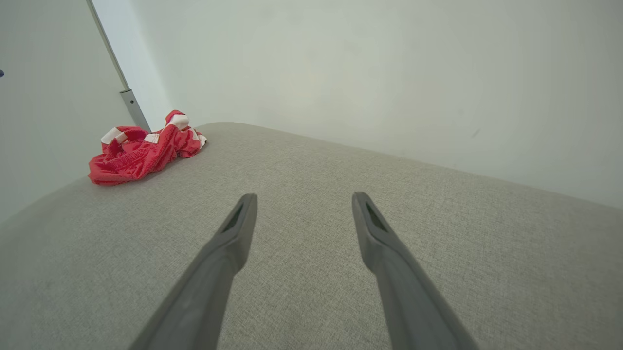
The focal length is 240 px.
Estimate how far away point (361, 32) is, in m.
0.45
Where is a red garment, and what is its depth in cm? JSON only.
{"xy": [139, 152], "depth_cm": 36.3}
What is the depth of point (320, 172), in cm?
31.7
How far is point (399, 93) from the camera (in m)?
0.46
